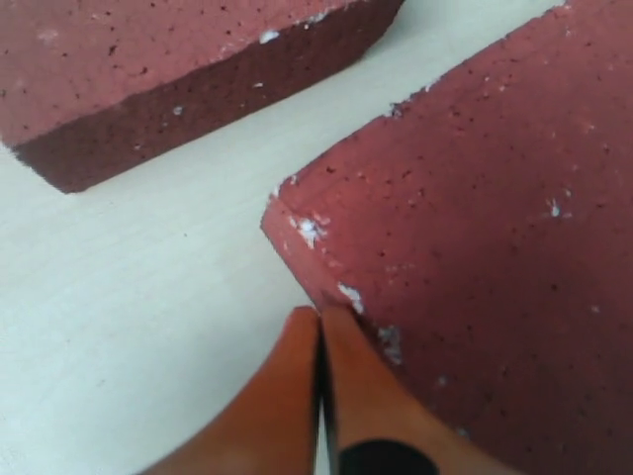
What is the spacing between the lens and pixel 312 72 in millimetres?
169

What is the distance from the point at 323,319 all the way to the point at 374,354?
0.018m

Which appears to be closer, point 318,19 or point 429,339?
point 429,339

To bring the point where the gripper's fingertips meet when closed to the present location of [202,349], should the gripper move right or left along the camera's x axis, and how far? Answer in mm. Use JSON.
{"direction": "left", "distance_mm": 37}

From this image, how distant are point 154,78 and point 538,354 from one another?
0.114m

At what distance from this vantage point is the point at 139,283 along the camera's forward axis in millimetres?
155

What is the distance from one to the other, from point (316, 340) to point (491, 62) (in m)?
0.090

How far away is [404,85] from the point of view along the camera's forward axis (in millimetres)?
189

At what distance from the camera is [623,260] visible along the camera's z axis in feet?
0.408

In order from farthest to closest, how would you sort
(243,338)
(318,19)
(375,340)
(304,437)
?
(243,338)
(318,19)
(375,340)
(304,437)

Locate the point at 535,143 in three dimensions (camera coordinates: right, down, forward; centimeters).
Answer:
(5.8, -1.9, 12.9)

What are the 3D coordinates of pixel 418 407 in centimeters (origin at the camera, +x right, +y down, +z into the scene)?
(1.6, 2.9, 7.5)

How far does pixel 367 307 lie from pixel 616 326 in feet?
0.203

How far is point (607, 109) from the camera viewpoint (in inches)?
5.36

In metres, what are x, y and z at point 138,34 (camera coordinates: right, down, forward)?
(-0.044, -0.045, 0.123)

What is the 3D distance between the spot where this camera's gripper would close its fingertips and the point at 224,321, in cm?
4.8

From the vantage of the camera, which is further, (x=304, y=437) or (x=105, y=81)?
(x=105, y=81)

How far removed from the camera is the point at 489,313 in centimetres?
11.5

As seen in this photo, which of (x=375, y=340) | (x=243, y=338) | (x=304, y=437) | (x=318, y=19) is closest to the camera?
(x=304, y=437)

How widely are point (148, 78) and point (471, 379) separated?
0.344ft

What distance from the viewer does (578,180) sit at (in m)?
0.129

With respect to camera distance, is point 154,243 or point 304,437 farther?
point 154,243

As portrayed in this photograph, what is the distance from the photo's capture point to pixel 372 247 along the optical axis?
0.115 m

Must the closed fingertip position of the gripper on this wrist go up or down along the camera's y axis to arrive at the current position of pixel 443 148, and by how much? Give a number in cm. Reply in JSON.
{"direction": "up", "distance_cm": 4.9}

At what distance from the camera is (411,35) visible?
0.637 feet

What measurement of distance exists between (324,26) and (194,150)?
6.1 centimetres

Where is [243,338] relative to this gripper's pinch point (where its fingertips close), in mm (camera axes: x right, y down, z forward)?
(-24, 8, 37)
